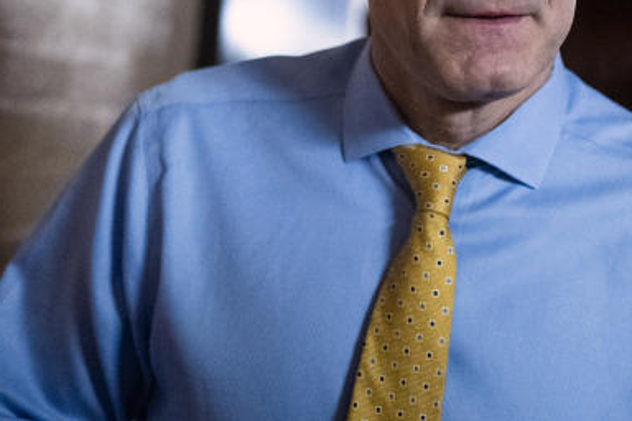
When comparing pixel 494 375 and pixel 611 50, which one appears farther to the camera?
pixel 611 50

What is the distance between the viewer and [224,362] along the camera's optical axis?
1230mm

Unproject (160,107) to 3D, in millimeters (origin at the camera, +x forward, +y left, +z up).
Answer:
(1338, 153, 103)

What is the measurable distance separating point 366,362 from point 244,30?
4.65 feet

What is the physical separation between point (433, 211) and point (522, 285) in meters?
0.11

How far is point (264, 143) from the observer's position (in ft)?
4.29

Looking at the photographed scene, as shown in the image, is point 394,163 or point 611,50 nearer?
point 394,163

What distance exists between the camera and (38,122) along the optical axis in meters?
1.89

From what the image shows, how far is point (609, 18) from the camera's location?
2094mm

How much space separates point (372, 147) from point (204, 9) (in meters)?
1.20

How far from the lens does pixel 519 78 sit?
3.81 feet

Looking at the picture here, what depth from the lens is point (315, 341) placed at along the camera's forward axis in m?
1.21

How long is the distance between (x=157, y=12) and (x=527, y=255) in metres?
1.18

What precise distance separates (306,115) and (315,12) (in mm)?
1681

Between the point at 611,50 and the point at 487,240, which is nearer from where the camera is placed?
the point at 487,240

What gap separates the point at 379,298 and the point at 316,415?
0.12 meters

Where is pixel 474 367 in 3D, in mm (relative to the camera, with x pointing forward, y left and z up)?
(1178, -143, -141)

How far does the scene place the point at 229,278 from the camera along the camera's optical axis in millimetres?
1255

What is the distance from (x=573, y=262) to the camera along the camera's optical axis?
1.21 meters

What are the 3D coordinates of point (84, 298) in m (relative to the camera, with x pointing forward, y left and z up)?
(1.31, 0.22, -0.09)

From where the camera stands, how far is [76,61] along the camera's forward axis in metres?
1.98
